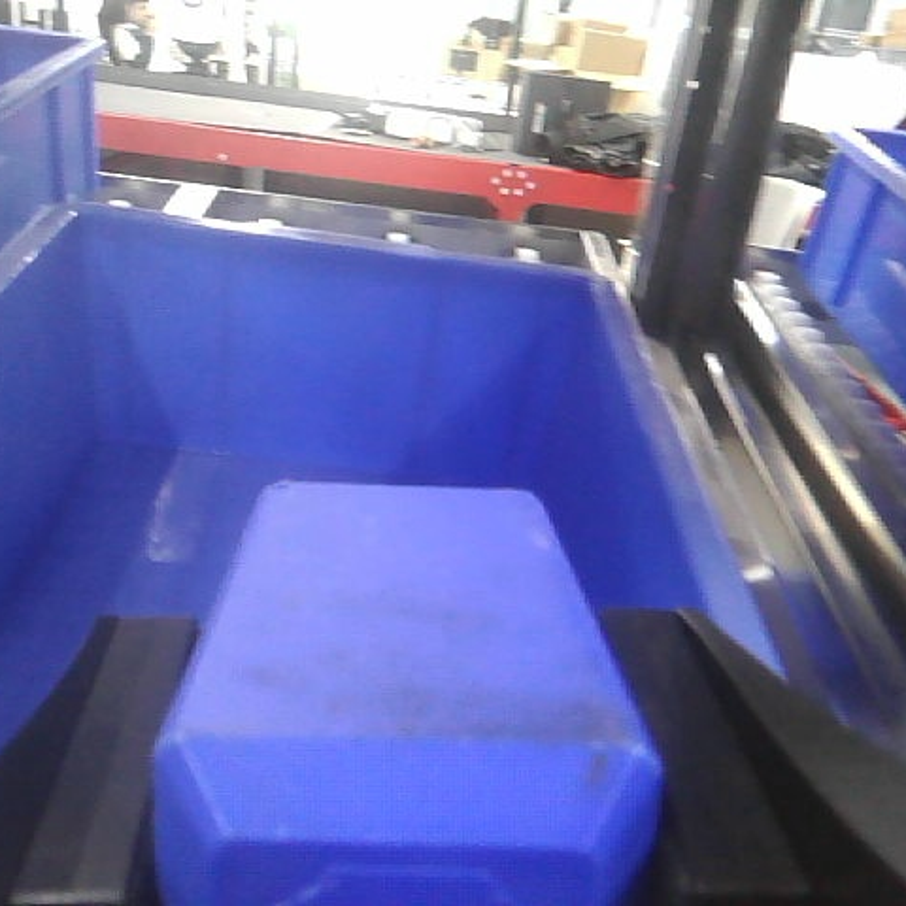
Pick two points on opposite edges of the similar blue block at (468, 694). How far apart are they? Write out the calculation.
Real span ≈ 3.9 cm
Endpoints: (180, 694), (627, 694)
Span in the image = 627 − 180 = 447 px
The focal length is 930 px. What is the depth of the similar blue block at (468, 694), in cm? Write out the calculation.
Distance = focal length × real span ÷ span in the image = 930 × 3.9 ÷ 447 = 8.1 cm
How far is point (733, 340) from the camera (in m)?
0.910
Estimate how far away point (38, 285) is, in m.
0.547
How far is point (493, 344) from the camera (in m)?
0.619
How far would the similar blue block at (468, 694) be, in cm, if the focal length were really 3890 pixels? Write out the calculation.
Distance = focal length × real span ÷ span in the image = 3890 × 3.9 ÷ 447 = 33.9 cm
